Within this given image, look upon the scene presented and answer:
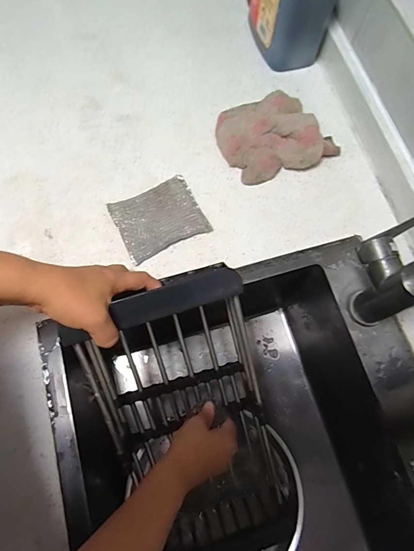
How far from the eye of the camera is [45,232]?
0.457 metres

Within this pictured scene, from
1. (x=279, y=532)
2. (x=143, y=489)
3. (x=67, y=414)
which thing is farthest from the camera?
(x=279, y=532)

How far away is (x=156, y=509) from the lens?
33.5 centimetres

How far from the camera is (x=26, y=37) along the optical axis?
0.545 meters

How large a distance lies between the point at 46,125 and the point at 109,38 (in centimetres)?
17.9

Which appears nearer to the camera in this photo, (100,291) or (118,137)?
(100,291)

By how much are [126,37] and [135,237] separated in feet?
1.113

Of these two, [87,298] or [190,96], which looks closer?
[87,298]

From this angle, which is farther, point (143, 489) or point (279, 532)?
point (279, 532)

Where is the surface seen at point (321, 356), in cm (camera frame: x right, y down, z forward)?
(22.1, 15.6, 67.5)

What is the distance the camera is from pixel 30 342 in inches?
16.50

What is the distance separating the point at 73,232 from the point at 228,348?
34.0cm

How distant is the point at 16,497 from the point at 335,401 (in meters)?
0.501

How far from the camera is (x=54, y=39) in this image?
21.53 inches

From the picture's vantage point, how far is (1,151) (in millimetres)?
488

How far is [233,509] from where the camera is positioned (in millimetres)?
491

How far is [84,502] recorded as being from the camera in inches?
14.73

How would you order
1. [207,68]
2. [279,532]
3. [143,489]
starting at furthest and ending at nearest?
1. [207,68]
2. [279,532]
3. [143,489]

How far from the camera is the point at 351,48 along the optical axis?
0.515 m

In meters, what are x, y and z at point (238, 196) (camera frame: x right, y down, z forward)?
(0.043, -0.110, 0.485)

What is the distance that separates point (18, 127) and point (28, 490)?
1.522ft

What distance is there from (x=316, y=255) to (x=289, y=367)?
0.246 m

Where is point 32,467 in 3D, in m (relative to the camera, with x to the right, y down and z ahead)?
(-0.190, 0.210, 0.380)
